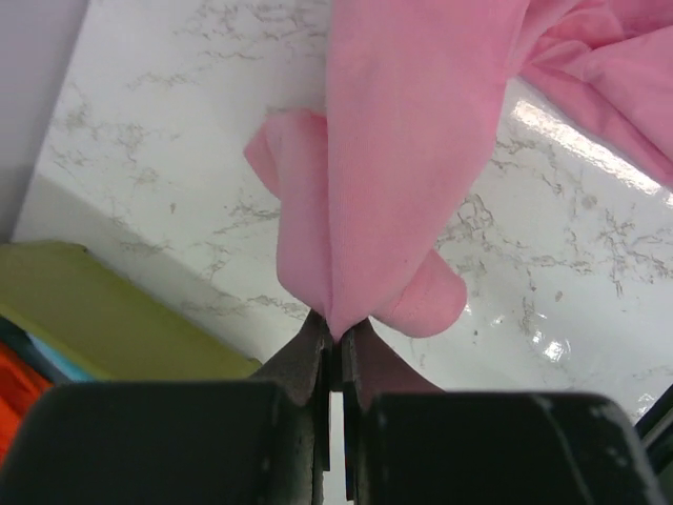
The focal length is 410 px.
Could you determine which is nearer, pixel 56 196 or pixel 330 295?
pixel 330 295

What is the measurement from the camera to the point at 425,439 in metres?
0.031

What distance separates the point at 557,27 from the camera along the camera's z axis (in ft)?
1.101

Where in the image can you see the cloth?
[400, 158]

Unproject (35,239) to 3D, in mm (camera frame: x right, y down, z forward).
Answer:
(-371, -18, 492)

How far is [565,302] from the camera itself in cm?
40.0

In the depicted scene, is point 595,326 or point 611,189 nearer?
point 611,189

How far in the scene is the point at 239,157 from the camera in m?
0.429

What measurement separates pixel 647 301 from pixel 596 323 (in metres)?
0.048

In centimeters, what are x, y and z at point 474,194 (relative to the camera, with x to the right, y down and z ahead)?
(12.7, -5.8, 39.6)

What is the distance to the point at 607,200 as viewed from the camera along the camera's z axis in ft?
1.234

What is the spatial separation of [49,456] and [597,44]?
16.75 inches

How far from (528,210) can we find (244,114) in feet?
0.971

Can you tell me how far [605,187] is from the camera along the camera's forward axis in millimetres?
374

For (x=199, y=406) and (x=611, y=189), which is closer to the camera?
(x=199, y=406)

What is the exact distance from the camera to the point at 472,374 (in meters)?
0.430

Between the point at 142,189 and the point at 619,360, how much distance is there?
52.8 centimetres

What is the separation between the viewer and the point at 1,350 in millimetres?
429
